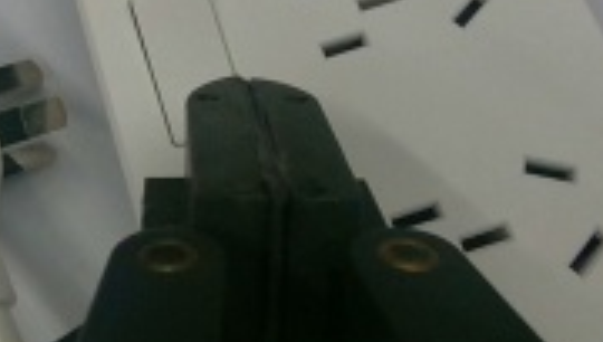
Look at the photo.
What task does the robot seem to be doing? Possibly picking up small dark pieces
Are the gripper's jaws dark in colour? Yes, they are dark.
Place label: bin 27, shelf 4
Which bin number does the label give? The label gives bin 27.
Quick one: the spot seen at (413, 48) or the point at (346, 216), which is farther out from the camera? the spot seen at (413, 48)
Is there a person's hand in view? No, none is visible.
